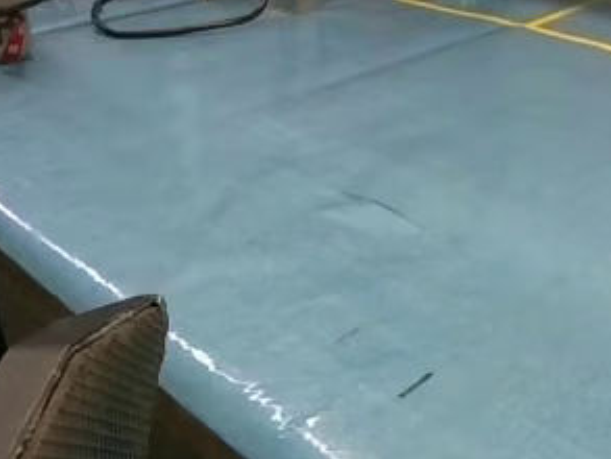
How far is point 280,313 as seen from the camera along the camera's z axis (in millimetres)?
352

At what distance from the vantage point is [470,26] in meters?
0.728

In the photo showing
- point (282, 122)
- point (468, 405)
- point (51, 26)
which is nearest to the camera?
point (468, 405)

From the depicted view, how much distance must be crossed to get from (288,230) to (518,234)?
11.3 centimetres

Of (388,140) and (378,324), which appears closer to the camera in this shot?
(378,324)

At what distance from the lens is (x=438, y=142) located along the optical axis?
499 millimetres

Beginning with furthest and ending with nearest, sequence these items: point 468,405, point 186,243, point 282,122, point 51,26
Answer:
point 51,26 > point 282,122 > point 186,243 > point 468,405

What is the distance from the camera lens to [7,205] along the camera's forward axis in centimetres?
44.7

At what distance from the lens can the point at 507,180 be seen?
45.3cm

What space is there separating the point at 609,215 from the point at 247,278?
0.188 m

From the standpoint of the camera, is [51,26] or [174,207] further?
[51,26]

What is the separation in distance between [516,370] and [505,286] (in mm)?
58

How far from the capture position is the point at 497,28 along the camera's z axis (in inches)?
28.36

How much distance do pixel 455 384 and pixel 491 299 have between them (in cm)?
6.0

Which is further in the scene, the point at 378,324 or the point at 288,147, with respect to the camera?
the point at 288,147

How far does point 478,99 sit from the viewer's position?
0.563 metres

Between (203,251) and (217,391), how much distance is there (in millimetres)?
95

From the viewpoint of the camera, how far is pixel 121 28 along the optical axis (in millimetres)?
730

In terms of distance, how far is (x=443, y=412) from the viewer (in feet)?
0.971

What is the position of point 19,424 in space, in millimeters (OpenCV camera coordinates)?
(-25, 17, 74)

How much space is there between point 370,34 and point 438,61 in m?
0.091

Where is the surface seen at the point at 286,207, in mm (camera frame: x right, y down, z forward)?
(-9, -11, 434)

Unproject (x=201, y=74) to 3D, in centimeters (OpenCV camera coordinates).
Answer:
(-7.7, -11.6, 62.2)
